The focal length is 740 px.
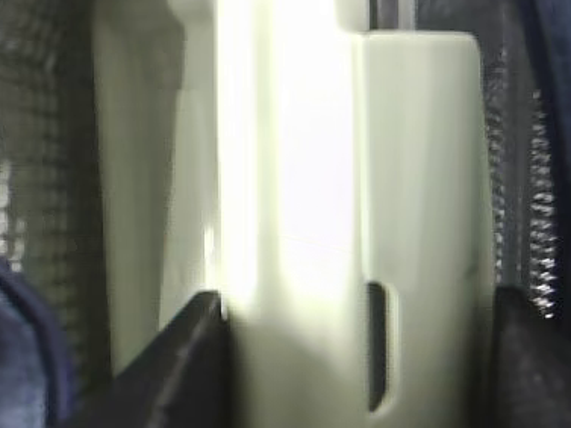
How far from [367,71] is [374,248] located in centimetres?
2.0

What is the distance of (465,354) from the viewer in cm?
9.4

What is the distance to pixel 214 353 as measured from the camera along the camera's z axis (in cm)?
10.3

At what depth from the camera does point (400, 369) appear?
0.089 meters

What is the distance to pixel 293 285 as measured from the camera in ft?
0.300

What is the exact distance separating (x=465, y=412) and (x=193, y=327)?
0.124 feet

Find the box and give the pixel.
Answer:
[312,195]

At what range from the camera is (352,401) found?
8.9 cm

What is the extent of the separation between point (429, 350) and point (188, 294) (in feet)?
0.155

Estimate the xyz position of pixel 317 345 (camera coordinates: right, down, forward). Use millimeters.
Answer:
(4, 16, 91)

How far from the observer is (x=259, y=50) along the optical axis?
90 mm

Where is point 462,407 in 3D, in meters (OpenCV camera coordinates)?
(0.023, 0.025, 0.095)

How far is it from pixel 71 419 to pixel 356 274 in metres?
0.034

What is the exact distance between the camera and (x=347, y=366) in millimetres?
89

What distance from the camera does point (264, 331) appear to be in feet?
0.312
